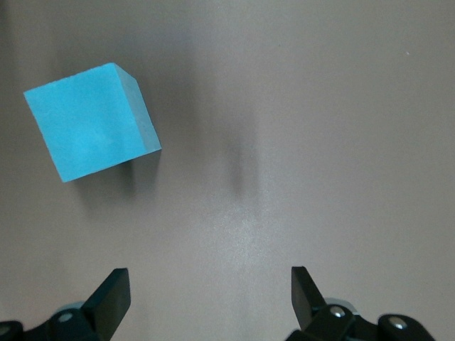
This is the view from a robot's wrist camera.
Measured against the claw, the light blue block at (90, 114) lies left.
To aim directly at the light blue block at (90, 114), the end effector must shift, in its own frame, up.
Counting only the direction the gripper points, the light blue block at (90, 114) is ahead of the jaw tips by 0.8in.
